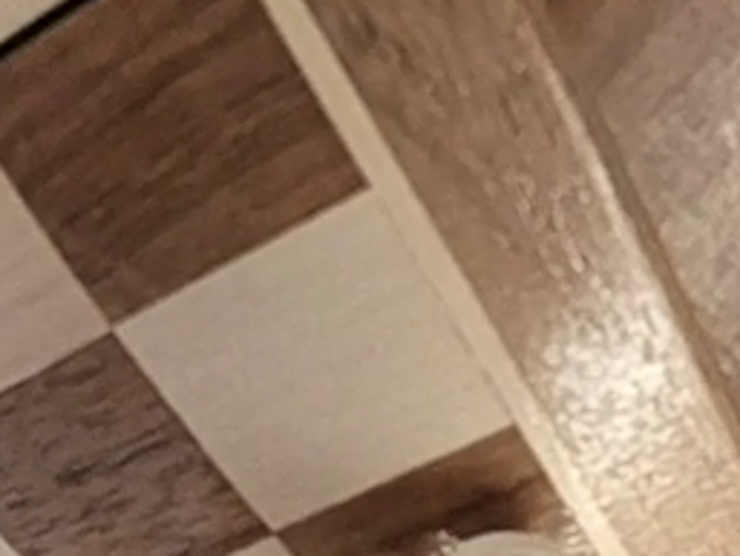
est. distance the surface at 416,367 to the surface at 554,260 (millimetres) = 18
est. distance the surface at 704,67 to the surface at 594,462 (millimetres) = 48
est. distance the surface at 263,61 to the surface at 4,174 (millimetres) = 28
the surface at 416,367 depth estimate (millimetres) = 98
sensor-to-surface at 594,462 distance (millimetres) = 102
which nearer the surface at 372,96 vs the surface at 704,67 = surface at 372,96
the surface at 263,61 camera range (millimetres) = 85
